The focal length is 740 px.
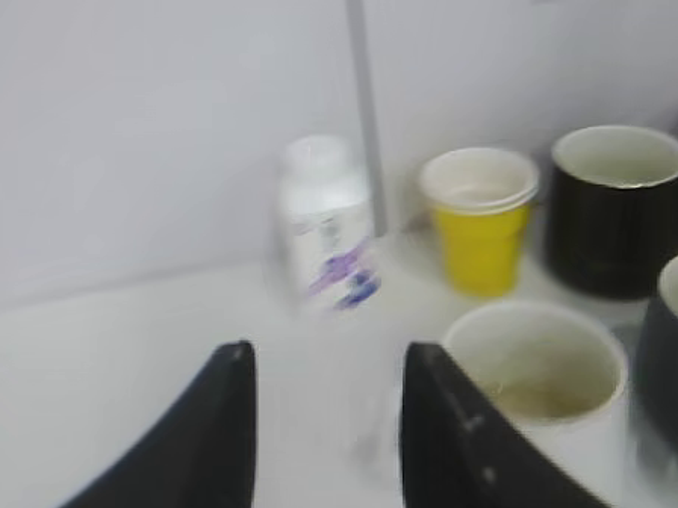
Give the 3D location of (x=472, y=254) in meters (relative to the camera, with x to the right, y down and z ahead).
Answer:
(0.087, 0.000, 0.490)

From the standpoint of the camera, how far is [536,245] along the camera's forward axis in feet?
1.82

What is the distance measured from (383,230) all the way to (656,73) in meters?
0.23

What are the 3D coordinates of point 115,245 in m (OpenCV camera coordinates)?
(-0.164, -0.006, 0.542)

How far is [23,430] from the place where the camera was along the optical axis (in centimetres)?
45.3

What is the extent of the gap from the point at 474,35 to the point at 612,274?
18.3 centimetres

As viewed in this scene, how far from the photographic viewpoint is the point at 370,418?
437 millimetres

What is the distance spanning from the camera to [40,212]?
1.686ft

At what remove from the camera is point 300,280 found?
1.578 feet

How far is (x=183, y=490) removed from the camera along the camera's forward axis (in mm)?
78

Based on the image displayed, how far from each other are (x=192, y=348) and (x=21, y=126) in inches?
7.24

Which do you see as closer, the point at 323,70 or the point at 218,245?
the point at 323,70

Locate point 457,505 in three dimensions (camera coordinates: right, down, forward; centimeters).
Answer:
(1.3, 2.7, 8.2)

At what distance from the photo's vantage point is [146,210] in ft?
1.74

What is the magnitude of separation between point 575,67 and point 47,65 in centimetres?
36.5

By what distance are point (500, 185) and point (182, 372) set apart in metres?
0.24

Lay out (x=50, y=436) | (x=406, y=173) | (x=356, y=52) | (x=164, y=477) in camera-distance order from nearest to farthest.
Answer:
(x=164, y=477) < (x=50, y=436) < (x=356, y=52) < (x=406, y=173)

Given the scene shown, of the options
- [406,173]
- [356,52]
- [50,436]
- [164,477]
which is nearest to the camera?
[164,477]

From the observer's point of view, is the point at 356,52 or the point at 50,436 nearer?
the point at 50,436

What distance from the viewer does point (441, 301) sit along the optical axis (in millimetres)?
515

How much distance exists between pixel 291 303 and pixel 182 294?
3.34 inches

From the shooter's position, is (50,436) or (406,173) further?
(406,173)

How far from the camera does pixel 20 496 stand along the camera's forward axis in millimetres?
414
